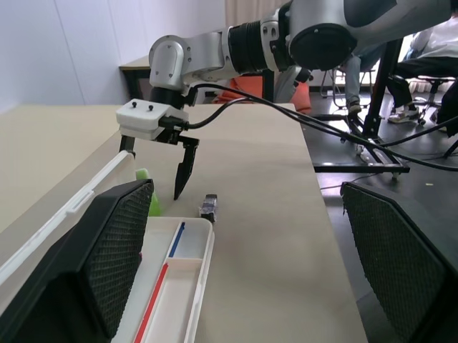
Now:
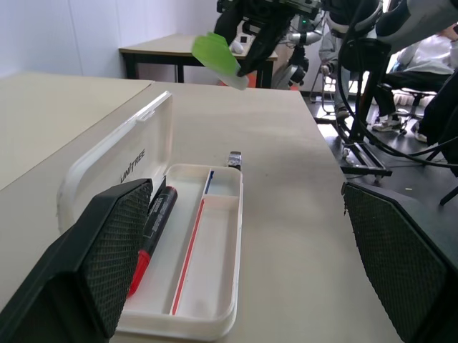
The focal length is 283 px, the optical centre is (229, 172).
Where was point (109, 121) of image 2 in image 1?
[98, 155]
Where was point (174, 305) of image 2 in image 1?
out of view
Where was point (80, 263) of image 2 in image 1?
on the gripper
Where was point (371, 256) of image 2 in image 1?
on the gripper
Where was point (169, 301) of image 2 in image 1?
out of view
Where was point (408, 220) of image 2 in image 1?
on the gripper
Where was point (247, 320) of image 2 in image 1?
out of view
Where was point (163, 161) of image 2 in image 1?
hidden
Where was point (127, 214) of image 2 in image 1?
on the gripper
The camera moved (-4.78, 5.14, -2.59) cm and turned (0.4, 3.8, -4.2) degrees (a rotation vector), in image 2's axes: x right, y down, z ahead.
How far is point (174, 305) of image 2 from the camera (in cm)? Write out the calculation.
In image 1: out of view, so can't triangulate
Estimated depth ≈ 20.9 cm
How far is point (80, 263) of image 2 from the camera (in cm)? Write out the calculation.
In image 1: it moves with the camera, so can't triangulate
Estimated depth ≈ 5.7 cm
